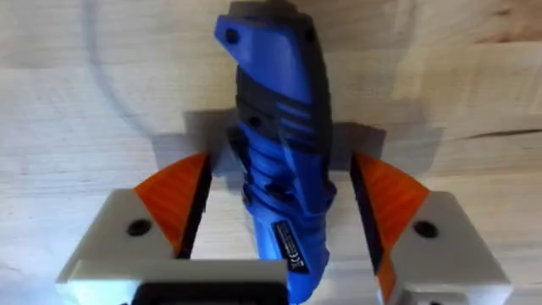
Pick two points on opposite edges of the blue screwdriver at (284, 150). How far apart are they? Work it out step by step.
Actual span: about 5.1 cm
Opposite edges: (237, 157), (331, 144)
Apparent span = sqrt((331 - 237)^2 + (157 - 144)^2) = 95 px
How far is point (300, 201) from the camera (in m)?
0.171
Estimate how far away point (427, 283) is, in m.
0.071
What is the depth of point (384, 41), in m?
0.166
